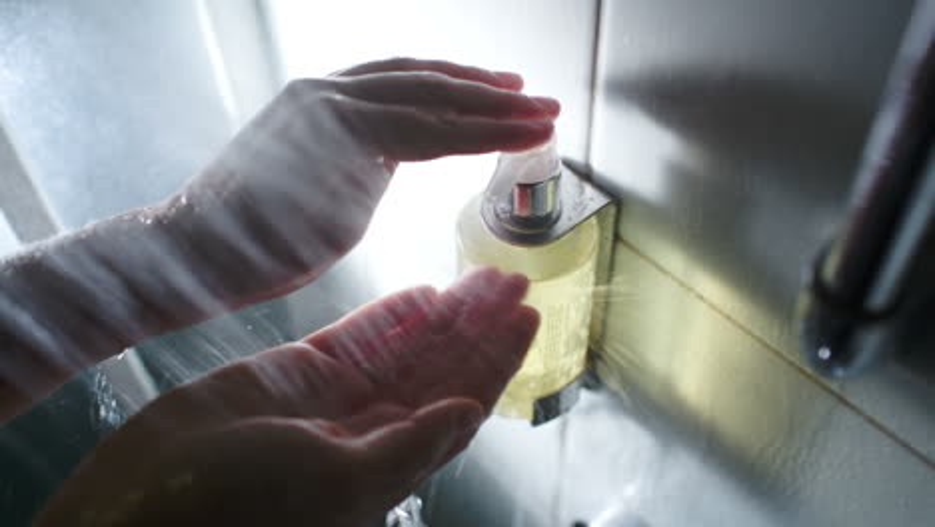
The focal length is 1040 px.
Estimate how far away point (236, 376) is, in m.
0.625
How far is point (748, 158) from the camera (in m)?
0.494
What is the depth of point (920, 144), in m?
0.367
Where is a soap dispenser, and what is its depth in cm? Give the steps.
Pixel: (552, 262)
Edge pixels: (528, 150), (554, 416)
Size in the image = √((554 - 528)² + (416 - 150)²) = 267 px
True size ≈ 15.5 cm
Depth = focal length · true size / size in the image = 1040 · 15.5 / 267 = 60.4 cm
